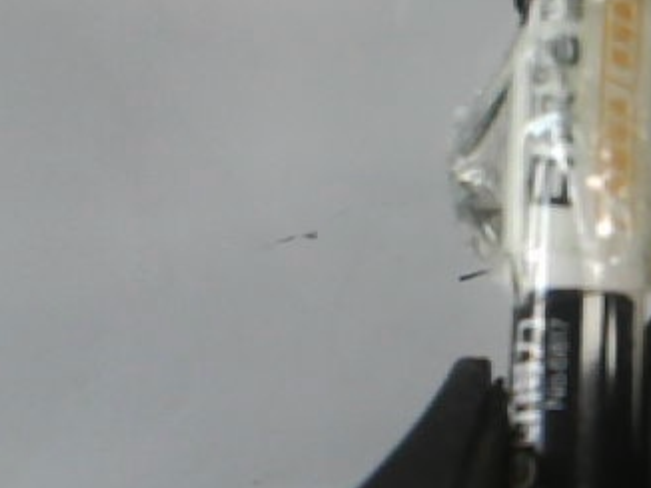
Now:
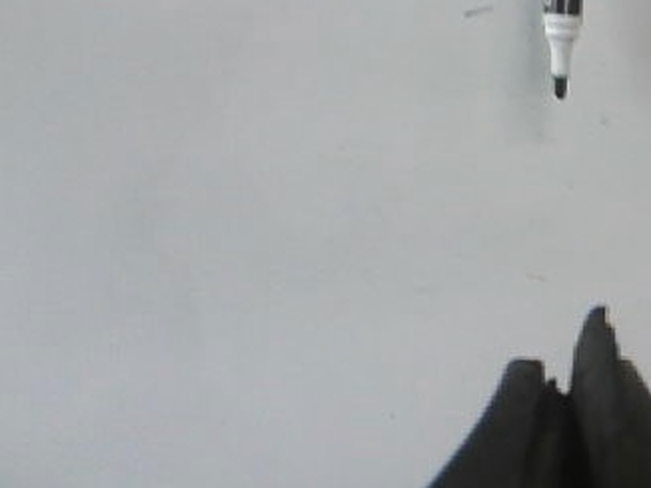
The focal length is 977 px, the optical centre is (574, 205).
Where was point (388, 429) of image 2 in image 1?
out of view
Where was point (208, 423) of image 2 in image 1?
out of view
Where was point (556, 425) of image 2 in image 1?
on the gripper
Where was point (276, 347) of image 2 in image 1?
out of view
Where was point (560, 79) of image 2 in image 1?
hidden
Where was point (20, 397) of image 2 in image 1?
out of view
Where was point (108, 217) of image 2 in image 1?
out of view
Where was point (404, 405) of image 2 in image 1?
out of view
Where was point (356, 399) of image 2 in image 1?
out of view
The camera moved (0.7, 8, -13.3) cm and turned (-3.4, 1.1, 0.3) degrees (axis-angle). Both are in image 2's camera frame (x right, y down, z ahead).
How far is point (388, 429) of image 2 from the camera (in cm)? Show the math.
In image 1: out of view, so can't triangulate
Estimated depth ≈ 41.4 cm
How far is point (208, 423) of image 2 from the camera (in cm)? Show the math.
In image 1: out of view, so can't triangulate
Estimated depth ≈ 40.6 cm
